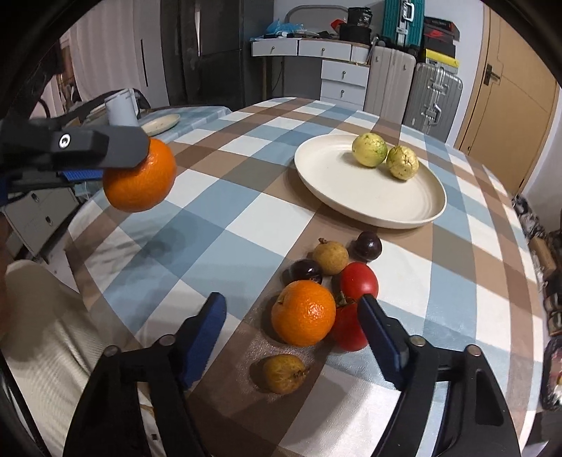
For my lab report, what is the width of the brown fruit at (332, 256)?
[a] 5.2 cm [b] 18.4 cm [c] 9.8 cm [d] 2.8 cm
d
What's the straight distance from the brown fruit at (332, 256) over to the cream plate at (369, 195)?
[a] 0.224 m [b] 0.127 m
b
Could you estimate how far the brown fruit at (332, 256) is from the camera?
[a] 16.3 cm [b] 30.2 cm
a
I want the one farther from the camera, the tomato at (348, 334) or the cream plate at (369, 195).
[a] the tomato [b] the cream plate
b
